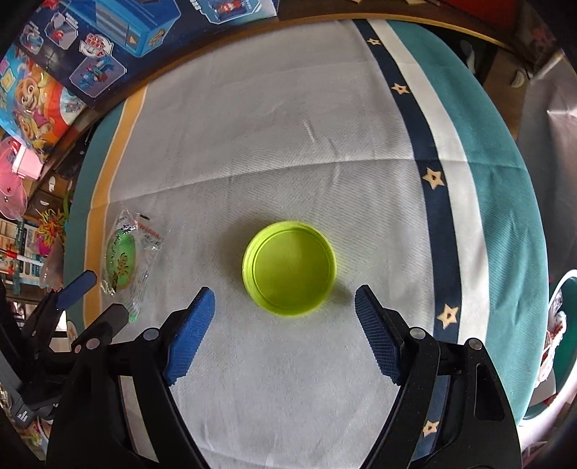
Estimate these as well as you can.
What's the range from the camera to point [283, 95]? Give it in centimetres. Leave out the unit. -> 17.0
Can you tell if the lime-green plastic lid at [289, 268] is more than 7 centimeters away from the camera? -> Yes.
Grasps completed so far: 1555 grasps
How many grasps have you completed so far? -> 1555 grasps
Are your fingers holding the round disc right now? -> No, the disc is lying on the fabric between your open fingers.
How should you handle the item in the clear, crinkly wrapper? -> Grip it gently so the thin wrapper doesn't tear.
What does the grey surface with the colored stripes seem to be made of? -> Woven fabric
